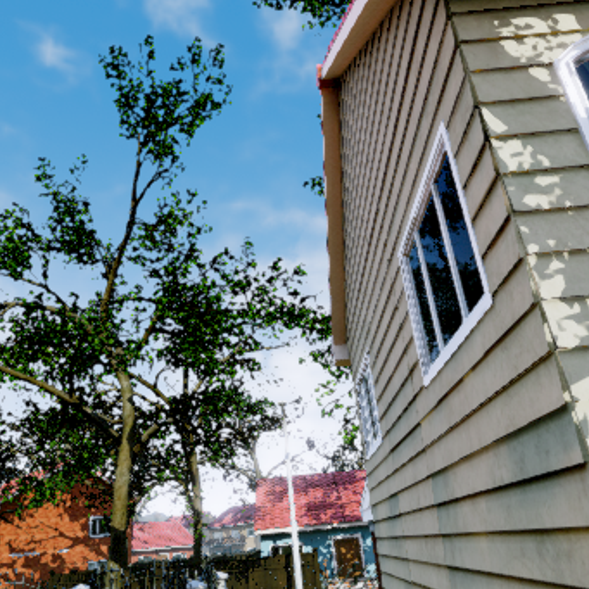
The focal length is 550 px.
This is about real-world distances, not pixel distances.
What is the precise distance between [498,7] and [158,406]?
30.4 meters

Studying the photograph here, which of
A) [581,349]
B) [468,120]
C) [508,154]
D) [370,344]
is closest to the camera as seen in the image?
[581,349]

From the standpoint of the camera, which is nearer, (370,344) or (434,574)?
(434,574)

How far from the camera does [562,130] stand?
124 inches

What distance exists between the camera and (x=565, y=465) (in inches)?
103

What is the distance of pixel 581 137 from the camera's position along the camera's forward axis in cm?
312

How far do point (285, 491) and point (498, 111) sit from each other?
35.9m

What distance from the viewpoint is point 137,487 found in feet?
95.9

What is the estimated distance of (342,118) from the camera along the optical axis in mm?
8597

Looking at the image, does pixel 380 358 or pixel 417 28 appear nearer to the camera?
pixel 417 28

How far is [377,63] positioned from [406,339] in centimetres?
288

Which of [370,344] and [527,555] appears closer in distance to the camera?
[527,555]

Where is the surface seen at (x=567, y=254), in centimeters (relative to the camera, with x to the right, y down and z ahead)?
(137, -21, 284)

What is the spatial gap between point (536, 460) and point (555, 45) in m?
2.45

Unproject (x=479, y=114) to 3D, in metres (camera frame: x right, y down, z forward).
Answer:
(1.07, -1.05, 3.22)

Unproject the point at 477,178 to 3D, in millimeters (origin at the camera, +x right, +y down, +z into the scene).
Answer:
(1094, -699, 3339)

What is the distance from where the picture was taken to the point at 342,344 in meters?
11.1

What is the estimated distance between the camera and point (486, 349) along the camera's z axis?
3464 mm

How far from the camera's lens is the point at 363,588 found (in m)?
29.5

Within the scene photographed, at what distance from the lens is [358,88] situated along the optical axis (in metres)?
6.97

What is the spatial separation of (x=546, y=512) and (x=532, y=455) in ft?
0.91

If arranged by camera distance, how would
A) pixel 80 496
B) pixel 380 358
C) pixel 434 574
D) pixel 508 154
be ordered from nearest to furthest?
pixel 508 154 → pixel 434 574 → pixel 380 358 → pixel 80 496

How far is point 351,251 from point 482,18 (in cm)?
567
